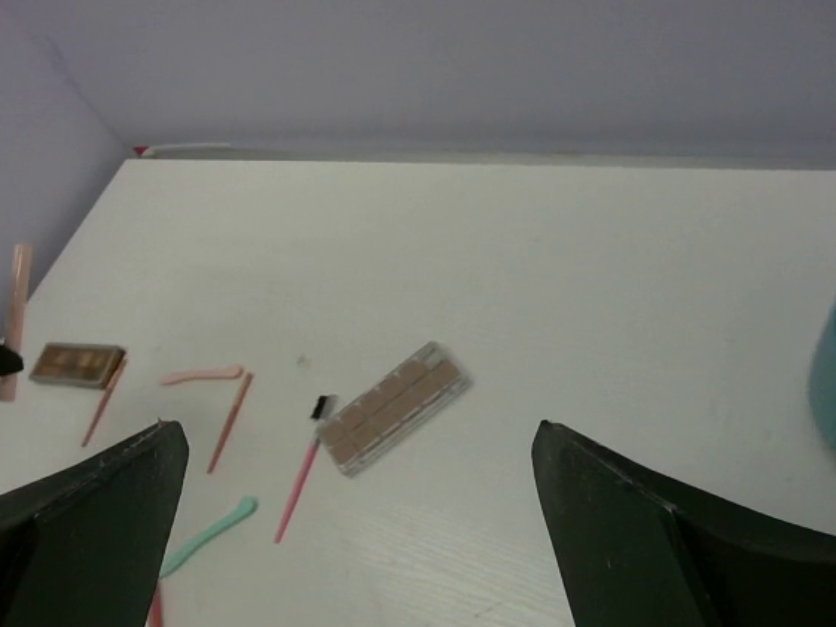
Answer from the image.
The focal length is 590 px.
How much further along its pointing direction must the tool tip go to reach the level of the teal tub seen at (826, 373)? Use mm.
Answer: 134
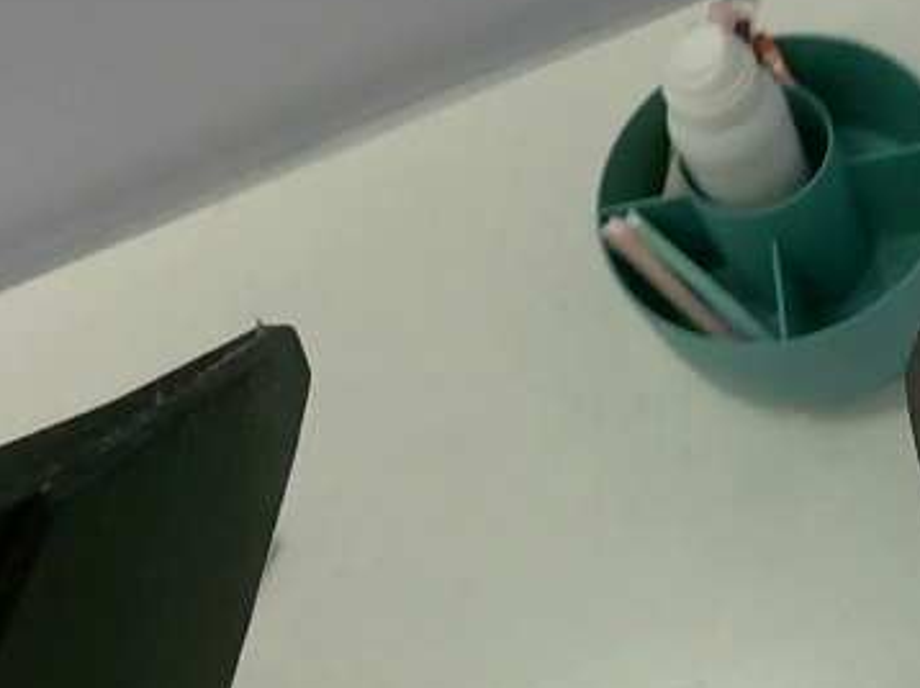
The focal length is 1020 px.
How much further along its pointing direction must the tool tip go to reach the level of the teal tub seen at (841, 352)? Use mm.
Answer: 126
